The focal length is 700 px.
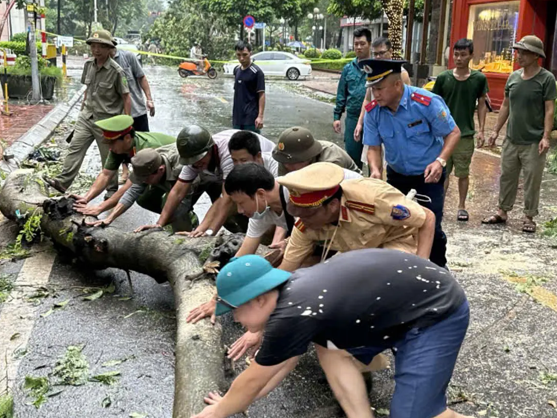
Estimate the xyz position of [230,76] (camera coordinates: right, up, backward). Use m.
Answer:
(-2.17, 6.07, -32.06)

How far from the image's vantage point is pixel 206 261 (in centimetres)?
415

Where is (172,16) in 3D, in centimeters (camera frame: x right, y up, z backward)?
(-756, 1370, -5013)

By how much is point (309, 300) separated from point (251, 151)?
2.05 meters

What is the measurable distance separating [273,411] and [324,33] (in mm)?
63877

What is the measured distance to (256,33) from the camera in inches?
1975

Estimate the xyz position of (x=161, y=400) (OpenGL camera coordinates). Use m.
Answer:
(-0.56, -0.92, -3.36)

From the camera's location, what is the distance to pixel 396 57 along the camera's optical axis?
16.6 metres

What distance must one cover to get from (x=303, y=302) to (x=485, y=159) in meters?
8.38

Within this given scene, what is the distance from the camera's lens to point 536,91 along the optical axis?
6.06m

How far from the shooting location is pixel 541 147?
6.07 metres

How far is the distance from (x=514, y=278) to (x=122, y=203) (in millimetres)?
2968

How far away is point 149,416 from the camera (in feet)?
10.5

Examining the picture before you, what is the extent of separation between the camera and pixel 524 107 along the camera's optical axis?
610 centimetres

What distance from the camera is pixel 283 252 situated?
359 cm

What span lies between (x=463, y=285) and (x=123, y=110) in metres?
4.36

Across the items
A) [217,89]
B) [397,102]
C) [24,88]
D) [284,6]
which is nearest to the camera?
[397,102]

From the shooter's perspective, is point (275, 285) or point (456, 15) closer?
point (275, 285)

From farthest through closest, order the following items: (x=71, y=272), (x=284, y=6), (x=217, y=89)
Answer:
(x=284, y=6) > (x=217, y=89) > (x=71, y=272)

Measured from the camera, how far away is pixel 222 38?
4381cm

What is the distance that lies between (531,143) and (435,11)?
46.0 feet

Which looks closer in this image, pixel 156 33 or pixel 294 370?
pixel 294 370
